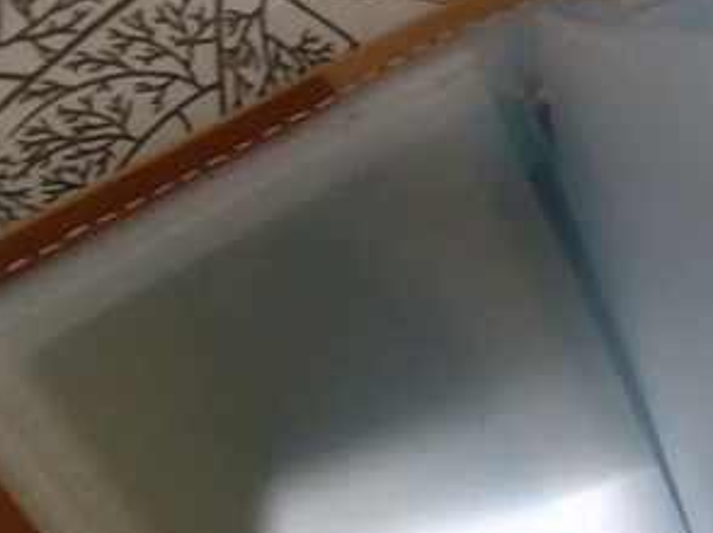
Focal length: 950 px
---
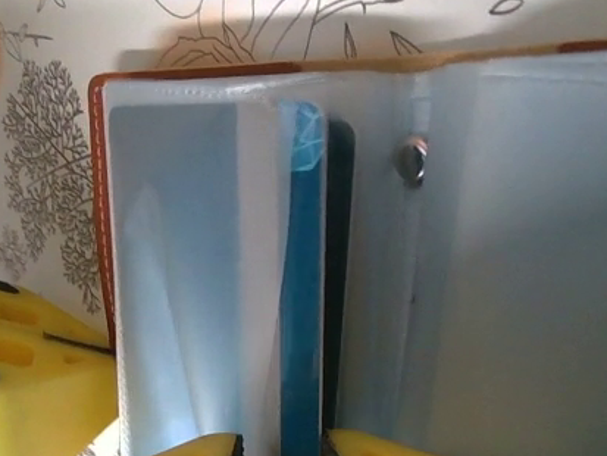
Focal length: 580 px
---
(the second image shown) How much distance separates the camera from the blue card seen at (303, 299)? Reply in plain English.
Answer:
The z-distance from the camera to the blue card seen at (303, 299) is 9.4 cm.
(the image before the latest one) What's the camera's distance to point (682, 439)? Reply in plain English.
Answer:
The distance from the camera to point (682, 439) comes out to 9.8 cm.
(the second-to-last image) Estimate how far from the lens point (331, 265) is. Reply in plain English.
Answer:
The estimated depth of point (331, 265) from the camera is 9.0 cm.
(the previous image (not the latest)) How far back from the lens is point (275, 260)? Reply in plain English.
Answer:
Point (275, 260) sits 8.9 cm from the camera.
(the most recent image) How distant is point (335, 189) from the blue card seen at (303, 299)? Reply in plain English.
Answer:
In the real scene, the blue card seen at (303, 299) and point (335, 189) are separated by 1.9 cm, point to point.
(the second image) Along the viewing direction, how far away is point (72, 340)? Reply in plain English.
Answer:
The z-distance from the camera to point (72, 340) is 13.9 cm.
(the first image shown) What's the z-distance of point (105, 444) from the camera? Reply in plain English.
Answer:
Looking through the camera, point (105, 444) is about 9.3 cm away.
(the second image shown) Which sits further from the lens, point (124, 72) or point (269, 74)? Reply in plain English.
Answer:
Of point (269, 74) and point (124, 72), the more remote from the camera is point (124, 72).
